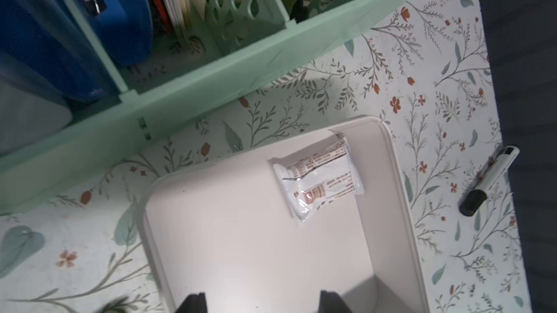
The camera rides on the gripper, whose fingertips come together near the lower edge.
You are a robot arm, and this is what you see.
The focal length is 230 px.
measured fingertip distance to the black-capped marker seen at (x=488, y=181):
36.9 cm
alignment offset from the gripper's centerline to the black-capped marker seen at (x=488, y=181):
30.1 cm right, 5.8 cm down
